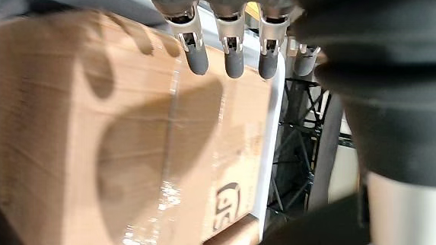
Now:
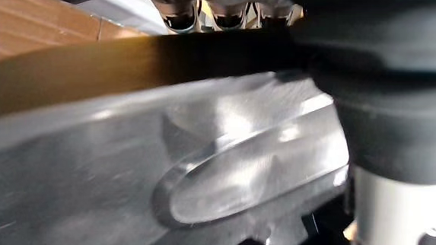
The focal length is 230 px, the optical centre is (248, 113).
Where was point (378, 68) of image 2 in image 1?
on the gripper
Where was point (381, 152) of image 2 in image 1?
on the gripper
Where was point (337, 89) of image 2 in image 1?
on the gripper
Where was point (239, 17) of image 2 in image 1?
on the gripper
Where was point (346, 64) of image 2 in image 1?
on the gripper
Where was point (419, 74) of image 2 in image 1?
on the gripper
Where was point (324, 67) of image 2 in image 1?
on the gripper
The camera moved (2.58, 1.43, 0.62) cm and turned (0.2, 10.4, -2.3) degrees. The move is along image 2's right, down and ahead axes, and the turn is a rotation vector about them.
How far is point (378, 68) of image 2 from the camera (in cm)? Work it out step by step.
In image 1: it moves with the camera, so can't triangulate
Depth ≈ 5.4 cm
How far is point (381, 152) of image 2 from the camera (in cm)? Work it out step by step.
In image 1: it moves with the camera, so can't triangulate
Depth ≈ 5.7 cm
